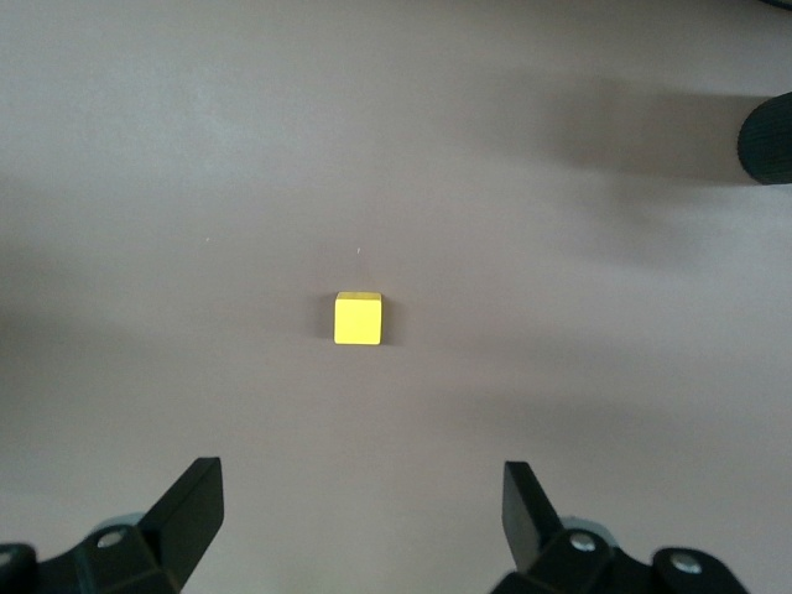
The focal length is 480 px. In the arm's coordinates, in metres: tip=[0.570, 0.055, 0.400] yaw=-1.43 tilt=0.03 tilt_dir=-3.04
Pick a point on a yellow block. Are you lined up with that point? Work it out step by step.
Yellow block: at (359, 309)
Going straight down, the gripper lands at: (387, 299)
Offset right in the image ≈ -0.029 m
Offset up in the image ≈ -0.004 m
Image right, in the arm's axes = (cos(yaw), sin(yaw)) = (cos(-1.43), sin(-1.43)) = (0.140, -0.990)
Image up, in the arm's axes = (-sin(yaw), cos(yaw)) = (0.990, 0.140)
Move = offset right * image right + offset up * image up = -0.029 * (0.140, -0.990) + (-0.004) * (0.990, 0.140) = (-0.008, 0.028) m
New position = tip + move = (0.570, 0.055) + (-0.008, 0.028) = (0.562, 0.083) m
Length of the move = sqrt((-0.008)^2 + 0.028^2) = 0.029 m
Lined up (within 0.02 m)? 0.029 >= 0.02, so no
